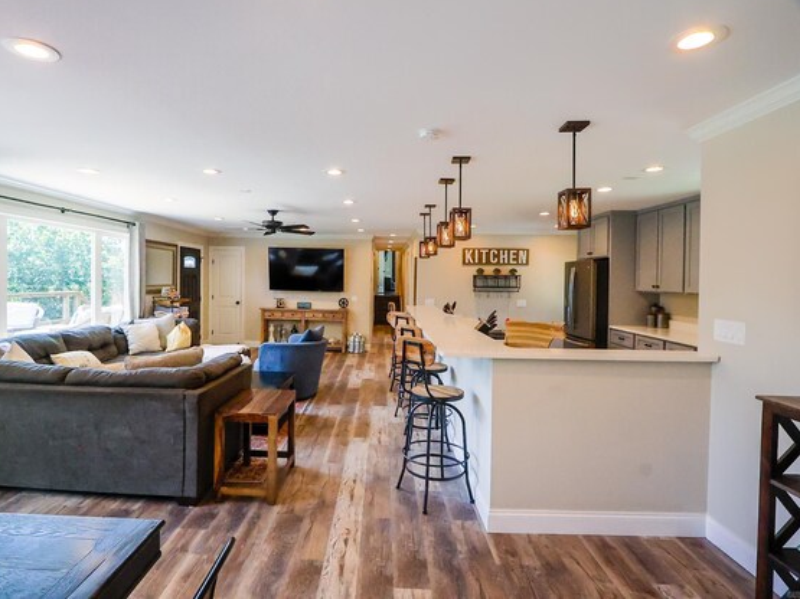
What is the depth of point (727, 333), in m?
2.258
